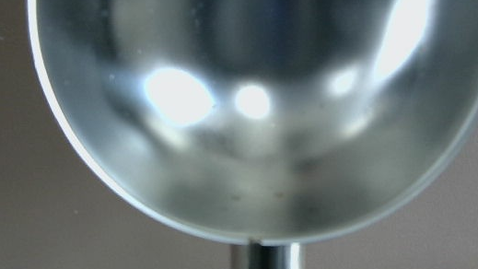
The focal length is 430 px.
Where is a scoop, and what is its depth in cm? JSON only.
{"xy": [267, 75], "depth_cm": 13.9}
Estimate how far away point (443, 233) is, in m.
0.203
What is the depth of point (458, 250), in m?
0.207
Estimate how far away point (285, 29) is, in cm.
13.9
